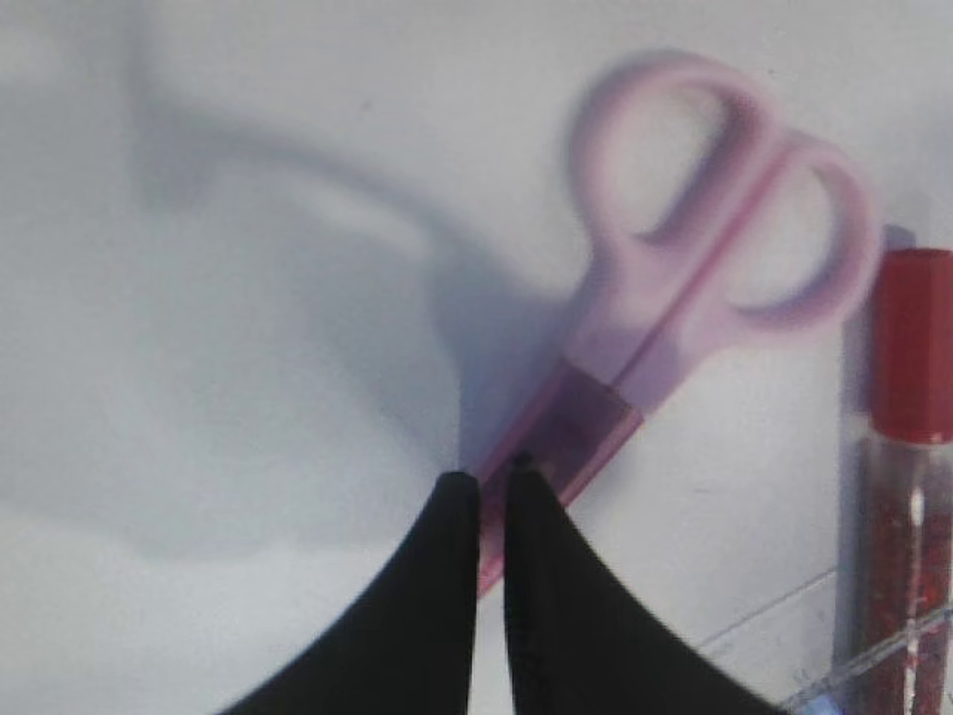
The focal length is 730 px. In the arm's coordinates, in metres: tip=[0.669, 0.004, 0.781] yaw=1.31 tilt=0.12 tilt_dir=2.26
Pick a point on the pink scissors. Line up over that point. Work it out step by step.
Pink scissors: pixel (676, 300)
Spot straight below the gripper: (484, 483)
Error right in the image ≈ 0.034 m
Error up in the image ≈ 0.034 m
Image right, in the arm's axes = (cos(yaw), sin(yaw)) = (cos(1.31), sin(1.31)) = (0.258, 0.966)
Image up, in the arm's axes = (-sin(yaw), cos(yaw)) = (-0.966, 0.258)
Move = error right × image right + error up × image up = 0.034 × (0.258, 0.966) + 0.034 × (-0.966, 0.258) = (-0.024, 0.042) m
Goal = tip + move = (0.669, 0.004) + (-0.024, 0.042) = (0.645, 0.046) m
Length of the move = √((-0.024)² + 0.042²) = 0.048 m
Lined up to begin with (within 0.02 m)? 0.048 ≥ 0.02, so no
